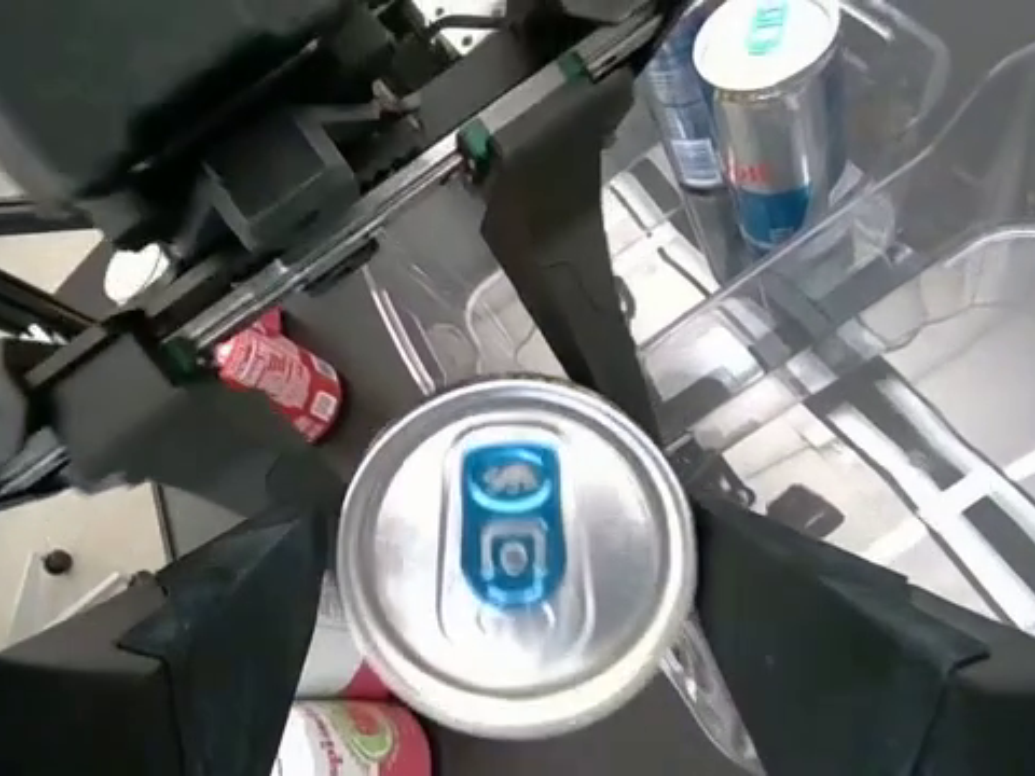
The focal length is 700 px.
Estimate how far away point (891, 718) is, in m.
0.064
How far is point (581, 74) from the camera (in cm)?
13.4
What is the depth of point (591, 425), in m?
0.104
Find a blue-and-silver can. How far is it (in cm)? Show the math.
Pixel: (762, 108)
Opposite edges: (714, 127), (839, 127)
Apparent size = 839 - 714 = 125 px
True size ≈ 5.3 cm
Depth = focal length * true size / apparent size = 700 * 5.3 / 125 = 29.7 cm
